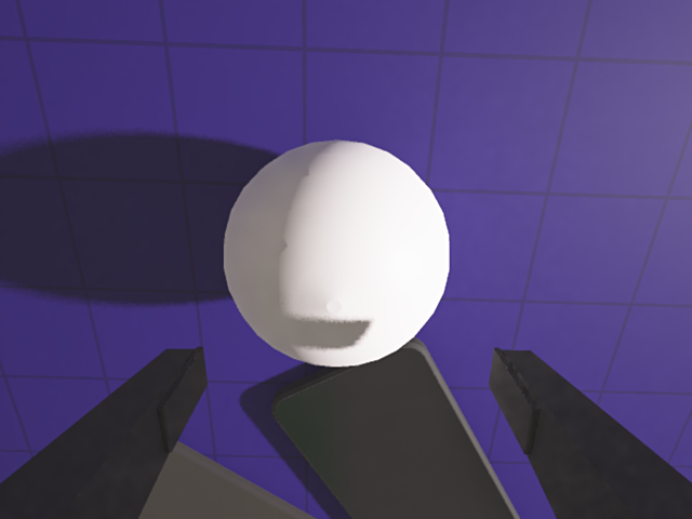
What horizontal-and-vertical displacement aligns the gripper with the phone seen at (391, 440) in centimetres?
To line the gripper up with the phone seen at (391, 440), it should move 2.0cm to the right and 9.0cm down.
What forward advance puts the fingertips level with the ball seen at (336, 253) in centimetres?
The axial distance from the jaws to the ball seen at (336, 253) is 1.3cm.
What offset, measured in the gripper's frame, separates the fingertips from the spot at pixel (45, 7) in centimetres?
In the end effector's own frame, reaching the spot at pixel (45, 7) takes a move of 9.6cm to the left, 8.3cm up and 7.4cm forward.
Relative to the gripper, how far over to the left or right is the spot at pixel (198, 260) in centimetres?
The TCP must translate sideways to align with the spot at pixel (198, 260), by 6.0cm to the left.
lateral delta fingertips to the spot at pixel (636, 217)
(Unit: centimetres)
With respect to the gripper tips, the lateral displacement of the spot at pixel (636, 217) is 11.0cm to the right.
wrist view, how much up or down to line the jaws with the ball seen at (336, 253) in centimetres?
The up/down move of the end effector in its own frame that lines it up with the ball seen at (336, 253) is 2.1cm up.
